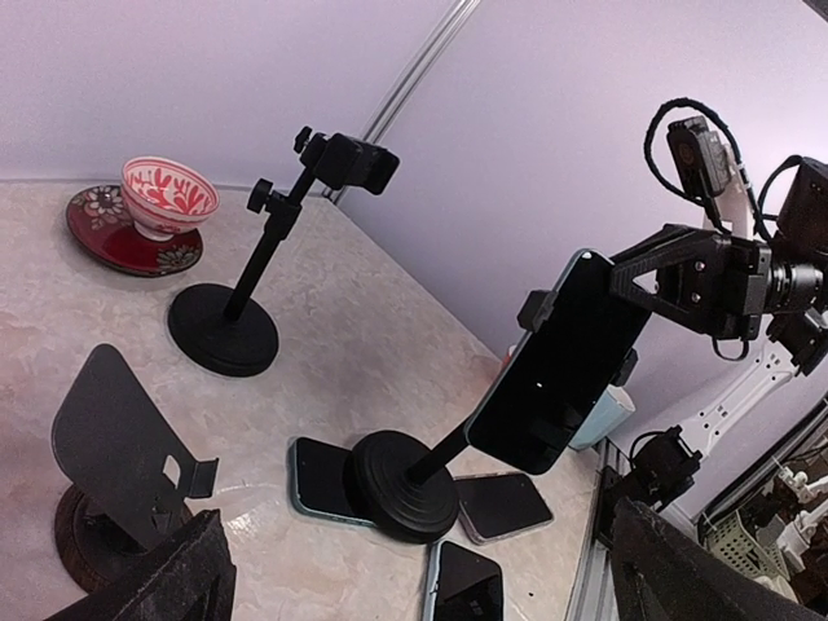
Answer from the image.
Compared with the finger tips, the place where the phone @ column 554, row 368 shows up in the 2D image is higher.
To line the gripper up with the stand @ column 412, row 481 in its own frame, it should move 0.3cm to the left and 21.2cm down.
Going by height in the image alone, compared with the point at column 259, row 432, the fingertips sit lower.
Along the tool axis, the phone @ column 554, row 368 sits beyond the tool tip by 16.8cm.
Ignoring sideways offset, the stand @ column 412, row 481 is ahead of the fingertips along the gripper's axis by 21.3cm.
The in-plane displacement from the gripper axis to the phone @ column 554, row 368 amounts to 8.6cm to the right and 6.5cm down.
